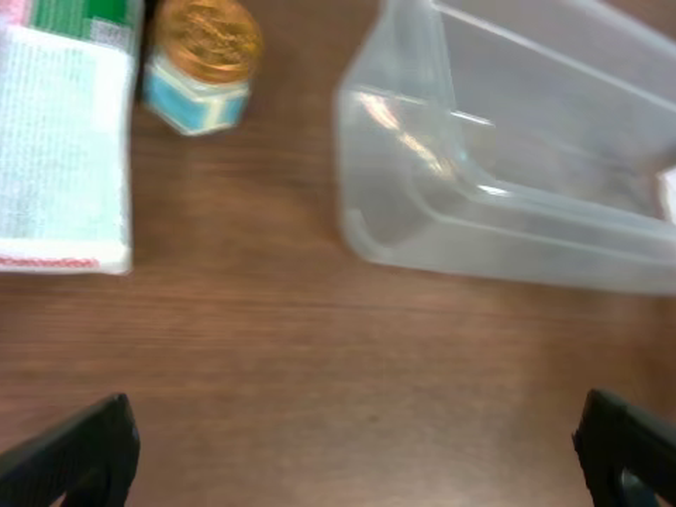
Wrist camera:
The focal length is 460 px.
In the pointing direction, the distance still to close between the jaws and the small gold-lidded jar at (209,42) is 12.4 centimeters.
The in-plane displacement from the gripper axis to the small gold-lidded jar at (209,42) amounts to 5.9 centimeters to the left and 6.8 centimeters up.
